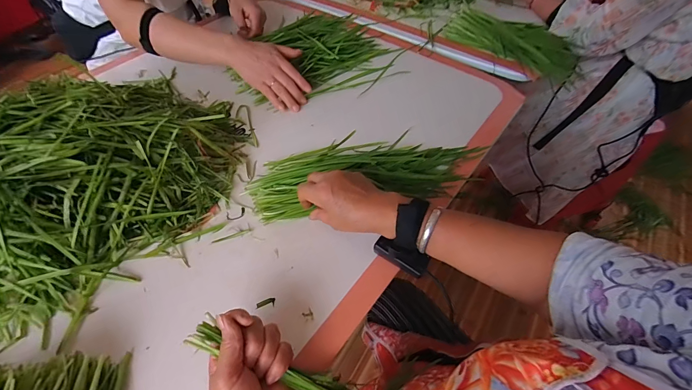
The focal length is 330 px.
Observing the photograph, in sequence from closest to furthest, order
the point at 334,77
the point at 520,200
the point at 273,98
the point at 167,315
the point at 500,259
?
the point at 500,259 < the point at 167,315 < the point at 273,98 < the point at 334,77 < the point at 520,200

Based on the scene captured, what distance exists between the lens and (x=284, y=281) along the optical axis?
1.392 ft

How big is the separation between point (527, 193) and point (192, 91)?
112.2 cm

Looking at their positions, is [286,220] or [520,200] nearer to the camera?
[286,220]

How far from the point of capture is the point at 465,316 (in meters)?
1.137

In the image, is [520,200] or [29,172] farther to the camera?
[520,200]

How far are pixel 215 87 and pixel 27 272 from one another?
44.1 centimetres

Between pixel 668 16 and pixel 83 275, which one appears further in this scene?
pixel 668 16

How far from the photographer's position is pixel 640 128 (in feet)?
2.961

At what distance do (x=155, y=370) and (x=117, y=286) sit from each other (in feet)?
0.409

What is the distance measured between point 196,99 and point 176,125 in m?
0.184

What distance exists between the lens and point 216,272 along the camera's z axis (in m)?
0.435

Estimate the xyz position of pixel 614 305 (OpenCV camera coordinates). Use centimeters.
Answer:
(20.7, 8.5, 25.2)

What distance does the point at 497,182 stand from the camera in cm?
127.7

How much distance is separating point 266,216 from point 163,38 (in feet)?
1.408

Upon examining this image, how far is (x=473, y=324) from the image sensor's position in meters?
1.125

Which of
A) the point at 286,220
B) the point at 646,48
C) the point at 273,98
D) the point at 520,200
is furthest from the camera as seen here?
the point at 520,200

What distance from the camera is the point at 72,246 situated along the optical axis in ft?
1.367

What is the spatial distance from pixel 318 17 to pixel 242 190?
0.594 m

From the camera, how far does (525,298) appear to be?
334 millimetres

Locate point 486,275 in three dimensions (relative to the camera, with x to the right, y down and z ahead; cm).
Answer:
(15.1, 8.6, 35.3)

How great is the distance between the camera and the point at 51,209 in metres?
0.417

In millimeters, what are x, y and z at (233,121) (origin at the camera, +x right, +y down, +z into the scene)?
(-211, -138, 617)
